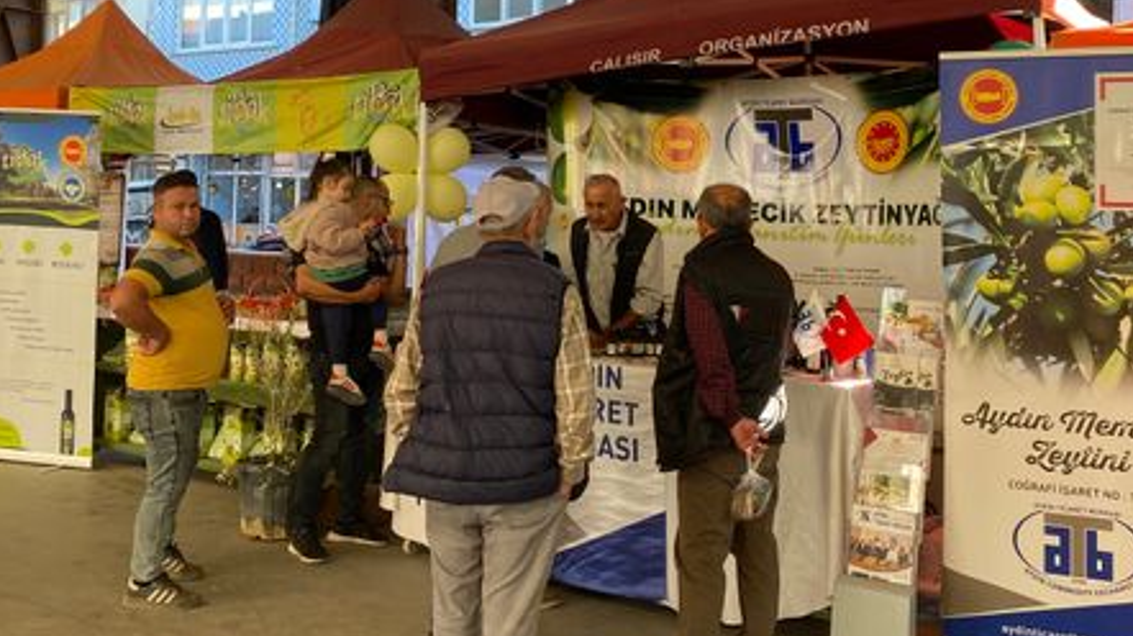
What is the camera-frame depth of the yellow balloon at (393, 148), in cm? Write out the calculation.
Edges: (367, 148), (419, 148)
Actual span across the view ≈ 25.1 cm
Span in the image = 419 - 367 = 52 px
Focal length ≈ 1240 px
Distance = focal length * actual span / span in the image = 1240 * 25.1 / 52 = 598.5 cm
